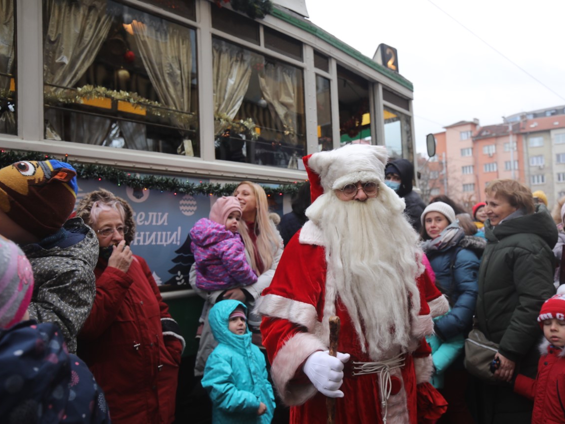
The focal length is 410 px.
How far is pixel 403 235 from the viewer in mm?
2186

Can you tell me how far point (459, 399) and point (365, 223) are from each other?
2214mm

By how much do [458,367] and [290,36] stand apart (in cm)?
445

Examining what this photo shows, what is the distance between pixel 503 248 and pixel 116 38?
4.00m

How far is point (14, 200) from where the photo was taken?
67.2 inches

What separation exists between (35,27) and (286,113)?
3031mm

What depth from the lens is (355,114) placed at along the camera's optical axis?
7.35 meters

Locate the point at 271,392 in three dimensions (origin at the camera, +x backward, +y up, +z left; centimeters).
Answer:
(-309, -137, 9)

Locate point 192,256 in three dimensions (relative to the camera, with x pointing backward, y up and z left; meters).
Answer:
(-4.00, -0.44, 0.88)

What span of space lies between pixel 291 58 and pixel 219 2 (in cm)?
127

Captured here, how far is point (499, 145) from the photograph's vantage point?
55964 millimetres

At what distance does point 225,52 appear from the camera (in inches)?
190

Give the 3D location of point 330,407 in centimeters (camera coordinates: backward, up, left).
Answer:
(-178, -86, -21)

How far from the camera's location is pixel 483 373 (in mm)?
2908

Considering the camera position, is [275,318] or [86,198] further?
[86,198]

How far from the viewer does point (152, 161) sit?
151 inches

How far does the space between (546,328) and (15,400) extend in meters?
2.86

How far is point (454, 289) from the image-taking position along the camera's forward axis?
3.37m

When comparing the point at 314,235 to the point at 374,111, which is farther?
the point at 374,111

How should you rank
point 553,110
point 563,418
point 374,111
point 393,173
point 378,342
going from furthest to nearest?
point 553,110 → point 374,111 → point 393,173 → point 563,418 → point 378,342

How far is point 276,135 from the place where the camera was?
5412 mm

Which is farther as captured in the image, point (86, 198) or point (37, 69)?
point (37, 69)

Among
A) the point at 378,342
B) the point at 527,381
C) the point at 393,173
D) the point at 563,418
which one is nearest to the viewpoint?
the point at 378,342
